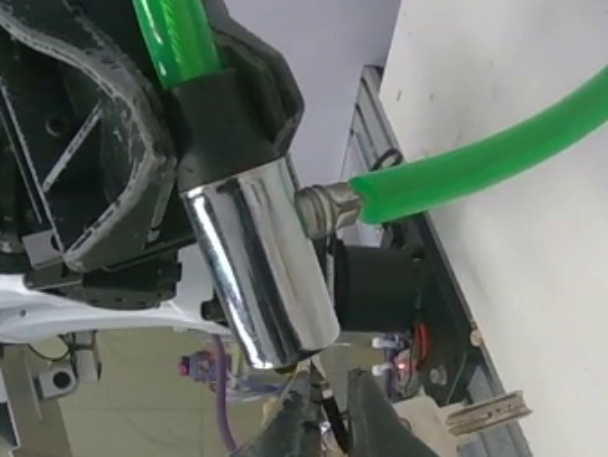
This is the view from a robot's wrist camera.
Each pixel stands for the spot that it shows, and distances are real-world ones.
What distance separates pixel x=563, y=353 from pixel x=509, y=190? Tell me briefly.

It's about 10.6 centimetres.

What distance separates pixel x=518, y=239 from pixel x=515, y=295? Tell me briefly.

It's about 3.0 centimetres.

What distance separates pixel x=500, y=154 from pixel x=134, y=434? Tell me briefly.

It's about 256.0 centimetres.

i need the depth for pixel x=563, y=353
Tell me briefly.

31.7 centimetres.

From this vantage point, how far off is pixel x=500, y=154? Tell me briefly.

Depth: 15.3 centimetres.

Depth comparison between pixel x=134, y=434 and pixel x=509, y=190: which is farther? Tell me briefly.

The more distant is pixel x=134, y=434.

